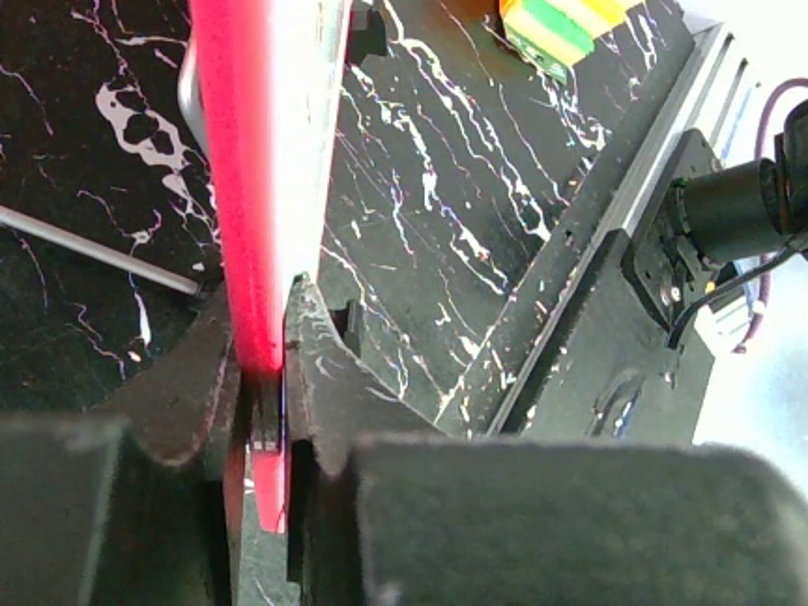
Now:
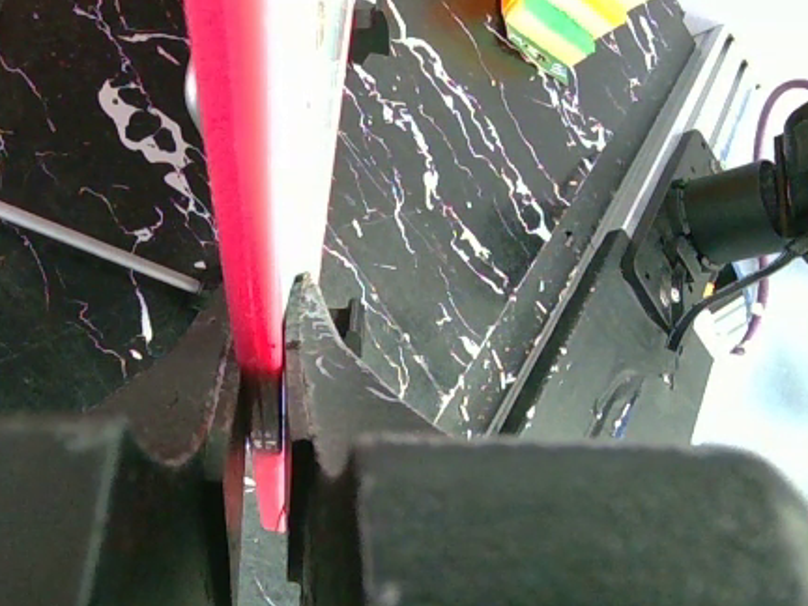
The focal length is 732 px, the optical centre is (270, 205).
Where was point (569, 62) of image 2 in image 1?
[568, 62]
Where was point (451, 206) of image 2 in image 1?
[450, 207]
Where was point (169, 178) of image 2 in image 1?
[167, 180]
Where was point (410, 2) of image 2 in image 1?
[408, 3]
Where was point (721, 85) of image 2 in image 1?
[720, 83]
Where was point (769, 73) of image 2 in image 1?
[770, 72]
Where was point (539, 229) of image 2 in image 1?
[539, 229]
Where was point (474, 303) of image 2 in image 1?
[473, 304]
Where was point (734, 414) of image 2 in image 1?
[735, 413]
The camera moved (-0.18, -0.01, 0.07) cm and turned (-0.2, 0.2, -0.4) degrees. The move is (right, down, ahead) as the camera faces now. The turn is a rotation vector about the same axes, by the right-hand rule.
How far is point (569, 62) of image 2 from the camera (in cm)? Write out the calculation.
Match in image 1: (568, 62)
Lens distortion: small
Corrected for the turn = (568, 62) rotated by (0.2, -0.2, 0.4) degrees = (566, 62)
Shift in x = 566 - 569 = -3 px, too small to triangulate
Depth ~ 49.0 cm
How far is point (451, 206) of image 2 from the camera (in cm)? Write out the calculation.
Match in image 1: (450, 207)
Lens distortion: small
Corrected for the turn = (450, 207) rotated by (0.2, -0.2, 0.4) degrees = (447, 206)
Shift in x = 447 - 451 = -4 px, too small to triangulate
Depth ~ 37.9 cm
